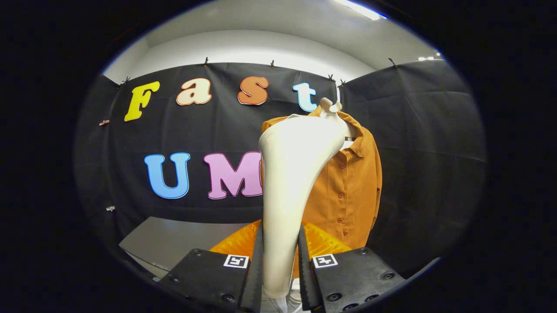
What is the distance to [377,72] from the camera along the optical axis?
70.6cm

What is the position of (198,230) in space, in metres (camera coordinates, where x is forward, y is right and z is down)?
(0.386, -0.296, 0.278)

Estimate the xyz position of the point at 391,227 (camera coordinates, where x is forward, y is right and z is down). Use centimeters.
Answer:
(61.1, 70.8, 47.9)

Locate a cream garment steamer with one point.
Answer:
(290,174)

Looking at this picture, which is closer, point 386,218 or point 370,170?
point 370,170

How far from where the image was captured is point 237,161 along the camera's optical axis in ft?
2.700

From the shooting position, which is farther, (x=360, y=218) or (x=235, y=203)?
(x=235, y=203)

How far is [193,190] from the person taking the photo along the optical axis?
0.715 m

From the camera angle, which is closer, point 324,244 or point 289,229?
point 324,244

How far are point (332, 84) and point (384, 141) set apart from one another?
2.741 feet

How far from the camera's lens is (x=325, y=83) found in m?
1.115

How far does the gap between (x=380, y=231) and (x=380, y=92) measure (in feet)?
3.799

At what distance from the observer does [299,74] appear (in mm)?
991

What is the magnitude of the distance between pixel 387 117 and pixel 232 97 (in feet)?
3.503

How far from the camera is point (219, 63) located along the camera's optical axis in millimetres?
702

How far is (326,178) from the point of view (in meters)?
0.368

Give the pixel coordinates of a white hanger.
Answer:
[332, 108]

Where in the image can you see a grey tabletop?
(174, 241)

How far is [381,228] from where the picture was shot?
0.687 meters

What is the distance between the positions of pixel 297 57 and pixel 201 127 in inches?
43.90

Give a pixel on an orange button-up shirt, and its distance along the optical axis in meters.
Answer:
(347, 182), 0.386 meters
